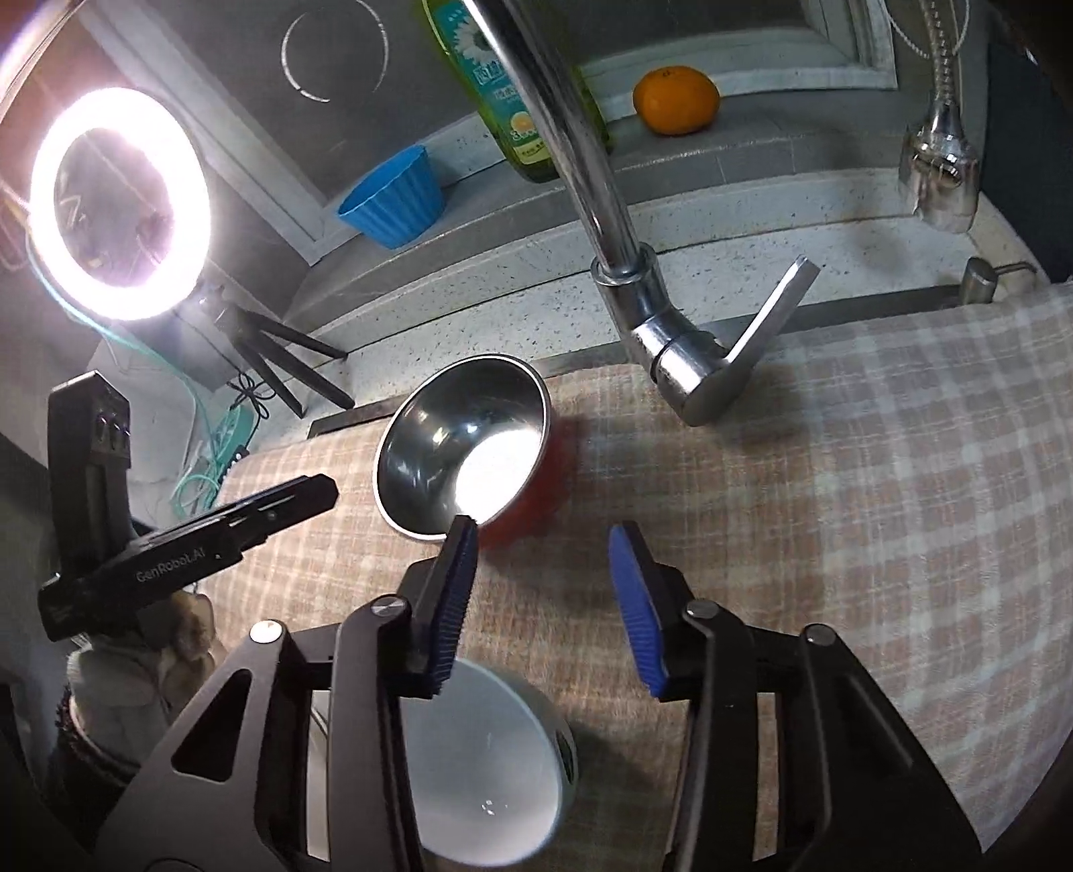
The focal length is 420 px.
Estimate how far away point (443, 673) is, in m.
0.07
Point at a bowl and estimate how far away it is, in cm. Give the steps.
Pixel: (475, 443)
Opposite edges: (380, 439), (568, 458)
Apparent size = √((568 - 380)² + (458 - 439)²) = 189 px
Real size ≈ 11.3 cm
Depth = focal length · real size / apparent size = 420 · 11.3 / 189 = 25.1 cm
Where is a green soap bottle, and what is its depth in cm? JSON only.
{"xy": [489, 86], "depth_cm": 22.9}
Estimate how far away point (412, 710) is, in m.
0.16
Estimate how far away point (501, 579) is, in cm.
22.1
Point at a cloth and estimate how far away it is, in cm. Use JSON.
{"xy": [884, 488], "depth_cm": 15.0}
